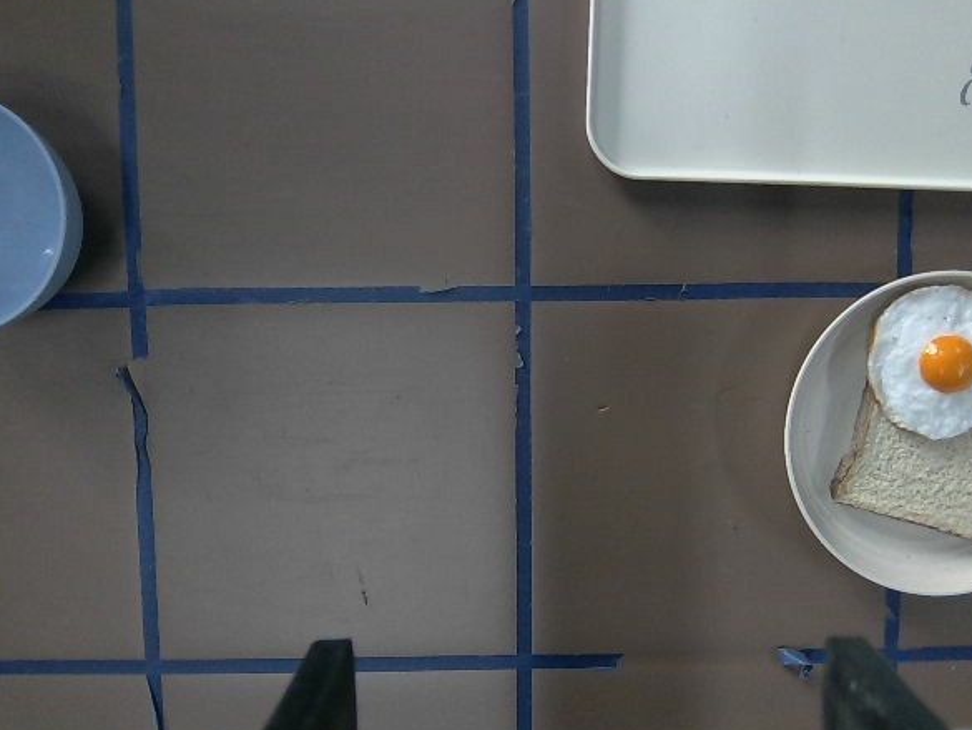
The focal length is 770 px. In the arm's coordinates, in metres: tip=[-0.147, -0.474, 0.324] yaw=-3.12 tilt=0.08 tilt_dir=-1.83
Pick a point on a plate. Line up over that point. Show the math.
Plate: pixel (901, 554)
Where the gripper would land: (535, 455)
Offset right in the image: about 0.228 m
Offset up in the image: about -0.067 m
Image right, in the arm's axes = (cos(yaw), sin(yaw)) = (cos(-3.12), sin(-3.12)) = (-1.000, -0.022)
Image up, in the arm's axes = (-sin(yaw), cos(yaw)) = (0.022, -1.000)
Move = offset right * image right + offset up * image up = 0.228 * (-1.000, -0.022) + (-0.067) * (0.022, -1.000) = (-0.229, 0.062) m
New position = tip + move = (-0.147, -0.474) + (-0.229, 0.062) = (-0.376, -0.412) m
Distance to move = sqrt((-0.229)^2 + 0.062^2) = 0.237 m
Lined up before moving (within 0.02 m)? 0.237 >= 0.02, so no
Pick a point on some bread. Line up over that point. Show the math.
Bread: pixel (952, 486)
Where the gripper would land: (535, 455)
Offset right in the image: about 0.257 m
Offset up in the image: about -0.024 m
Image right, in the arm's axes = (cos(yaw), sin(yaw)) = (cos(-3.12), sin(-3.12)) = (-1.000, -0.022)
Image up, in the arm's axes = (-sin(yaw), cos(yaw)) = (0.022, -1.000)
Move = offset right * image right + offset up * image up = 0.257 * (-1.000, -0.022) + (-0.024) * (0.022, -1.000) = (-0.258, 0.018) m
New position = tip + move = (-0.147, -0.474) + (-0.258, 0.018) = (-0.405, -0.456) m
Distance to move = sqrt((-0.258)^2 + 0.018^2) = 0.259 m
Lined up before moving (within 0.02 m)? 0.259 >= 0.02, so no
